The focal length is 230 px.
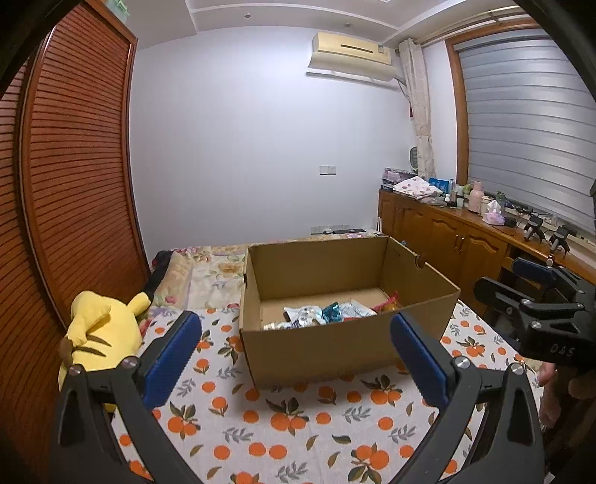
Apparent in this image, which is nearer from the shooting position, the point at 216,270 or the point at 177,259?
the point at 177,259

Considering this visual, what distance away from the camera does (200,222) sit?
6.660ft

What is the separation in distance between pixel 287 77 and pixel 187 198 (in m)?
1.46

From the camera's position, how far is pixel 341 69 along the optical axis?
1.64 m

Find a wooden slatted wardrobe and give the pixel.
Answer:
(71, 194)

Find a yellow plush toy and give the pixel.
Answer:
(101, 328)

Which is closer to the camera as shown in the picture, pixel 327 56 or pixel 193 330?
pixel 193 330

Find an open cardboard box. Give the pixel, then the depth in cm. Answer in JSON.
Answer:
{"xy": [317, 350], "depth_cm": 24.9}

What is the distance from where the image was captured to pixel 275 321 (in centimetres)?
41.3

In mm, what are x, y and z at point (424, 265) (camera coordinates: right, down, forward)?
(225, 32, 356)

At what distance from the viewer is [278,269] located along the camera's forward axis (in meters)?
0.46

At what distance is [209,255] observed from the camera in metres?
1.30

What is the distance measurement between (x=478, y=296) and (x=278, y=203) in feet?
6.83

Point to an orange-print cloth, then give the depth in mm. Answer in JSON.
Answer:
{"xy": [283, 428], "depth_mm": 215}

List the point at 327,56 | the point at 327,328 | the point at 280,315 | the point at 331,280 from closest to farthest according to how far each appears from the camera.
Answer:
the point at 327,328 → the point at 280,315 → the point at 331,280 → the point at 327,56

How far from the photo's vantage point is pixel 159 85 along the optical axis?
1.43 metres

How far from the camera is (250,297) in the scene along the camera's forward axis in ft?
1.12

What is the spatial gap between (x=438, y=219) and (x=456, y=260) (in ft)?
1.11

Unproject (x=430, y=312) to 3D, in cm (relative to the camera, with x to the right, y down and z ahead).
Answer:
(18.1, 8.8, 26.2)

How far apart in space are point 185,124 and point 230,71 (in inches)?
25.27

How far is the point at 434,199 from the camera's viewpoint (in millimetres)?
1626
